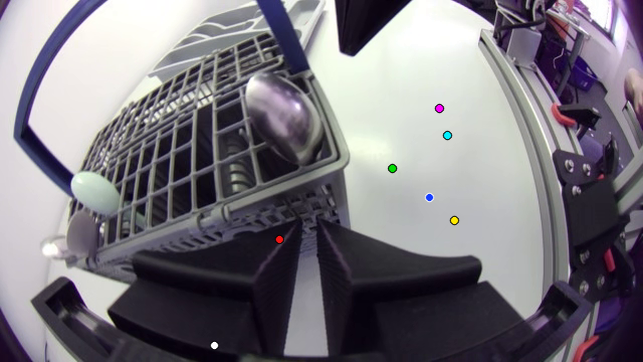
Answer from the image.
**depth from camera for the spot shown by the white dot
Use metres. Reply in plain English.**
Its depth is about 0.026 meters.

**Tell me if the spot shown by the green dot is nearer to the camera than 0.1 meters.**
No.

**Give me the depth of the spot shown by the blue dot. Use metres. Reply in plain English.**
Somewhere near 0.184 meters.

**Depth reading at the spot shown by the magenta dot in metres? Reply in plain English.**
Approximately 0.236 meters.

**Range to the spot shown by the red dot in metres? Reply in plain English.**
The camera is 0.071 meters from the spot shown by the red dot.

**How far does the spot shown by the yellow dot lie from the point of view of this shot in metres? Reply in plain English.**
About 0.166 meters from the camera.

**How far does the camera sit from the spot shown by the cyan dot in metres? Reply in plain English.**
Its depth is about 0.214 meters.

